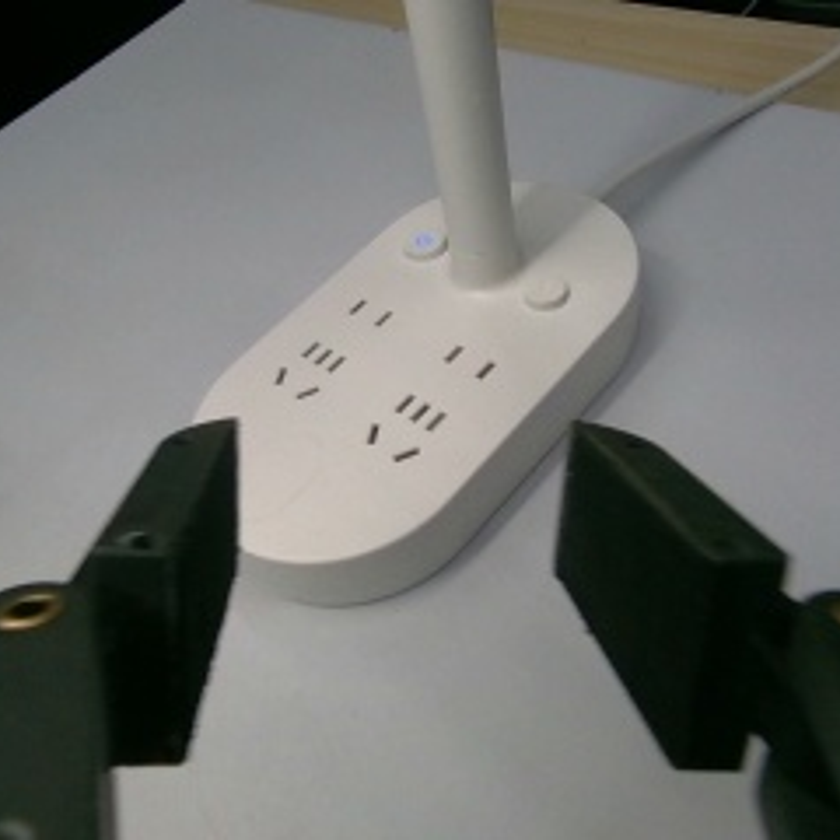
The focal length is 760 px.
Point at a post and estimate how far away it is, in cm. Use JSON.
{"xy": [467, 145], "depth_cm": 21.8}
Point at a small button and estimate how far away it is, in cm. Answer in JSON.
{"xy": [425, 239], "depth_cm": 28.1}
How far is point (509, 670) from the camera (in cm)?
21.0
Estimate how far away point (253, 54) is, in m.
0.48
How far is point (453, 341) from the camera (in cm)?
24.9
